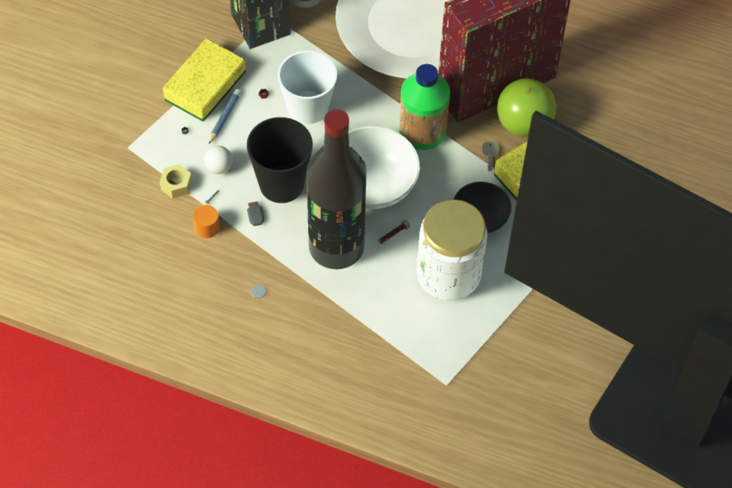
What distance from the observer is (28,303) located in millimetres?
2237

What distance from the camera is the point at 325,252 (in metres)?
2.232

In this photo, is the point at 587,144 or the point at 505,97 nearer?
the point at 587,144

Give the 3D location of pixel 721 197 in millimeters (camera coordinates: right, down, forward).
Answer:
(495, -65, 2338)

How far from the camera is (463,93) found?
7.660 feet

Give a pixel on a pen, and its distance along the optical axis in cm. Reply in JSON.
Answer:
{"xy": [225, 114], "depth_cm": 238.1}

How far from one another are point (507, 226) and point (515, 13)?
29.1 centimetres

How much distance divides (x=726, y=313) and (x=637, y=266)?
0.376ft

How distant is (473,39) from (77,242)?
60.1 centimetres

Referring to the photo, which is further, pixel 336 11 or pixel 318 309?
pixel 336 11

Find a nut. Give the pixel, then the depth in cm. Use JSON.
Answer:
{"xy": [174, 174], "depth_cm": 232.9}

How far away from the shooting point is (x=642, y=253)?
1916 mm

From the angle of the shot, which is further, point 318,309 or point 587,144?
point 318,309

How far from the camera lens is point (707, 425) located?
2078 millimetres

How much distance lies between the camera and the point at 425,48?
2455mm

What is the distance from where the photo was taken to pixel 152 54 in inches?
96.31

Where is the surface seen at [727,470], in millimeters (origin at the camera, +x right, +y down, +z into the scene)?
(456, 285, 2121)

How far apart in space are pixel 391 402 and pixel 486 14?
0.527 m

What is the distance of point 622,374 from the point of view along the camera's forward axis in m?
2.187
